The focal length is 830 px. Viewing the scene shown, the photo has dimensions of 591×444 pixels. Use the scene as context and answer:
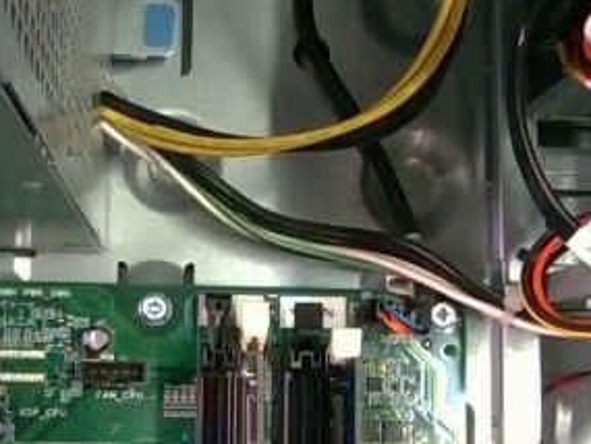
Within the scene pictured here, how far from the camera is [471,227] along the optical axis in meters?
0.23

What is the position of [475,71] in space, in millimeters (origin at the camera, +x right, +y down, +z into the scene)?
(49, -40, 238)

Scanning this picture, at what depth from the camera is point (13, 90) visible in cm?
9.5

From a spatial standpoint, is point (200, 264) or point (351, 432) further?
point (200, 264)

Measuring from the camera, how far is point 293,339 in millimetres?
200

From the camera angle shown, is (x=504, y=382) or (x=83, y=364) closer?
(x=83, y=364)

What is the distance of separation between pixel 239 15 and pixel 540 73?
8.0cm

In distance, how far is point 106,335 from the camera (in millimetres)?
199

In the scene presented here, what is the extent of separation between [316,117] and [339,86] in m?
0.01

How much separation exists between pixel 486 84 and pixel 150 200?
97 millimetres

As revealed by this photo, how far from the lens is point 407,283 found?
0.21 m

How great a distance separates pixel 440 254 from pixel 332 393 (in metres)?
0.06

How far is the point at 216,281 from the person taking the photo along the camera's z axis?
216 mm

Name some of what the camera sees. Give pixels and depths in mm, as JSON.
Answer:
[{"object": "green motherboard", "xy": [69, 438], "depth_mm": 194}]

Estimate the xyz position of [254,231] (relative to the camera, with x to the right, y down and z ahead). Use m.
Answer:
(-0.010, 0.003, 0.204)

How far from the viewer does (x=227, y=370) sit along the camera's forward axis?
0.651ft

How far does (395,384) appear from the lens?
0.684 ft

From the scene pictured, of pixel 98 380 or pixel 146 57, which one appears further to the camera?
pixel 146 57
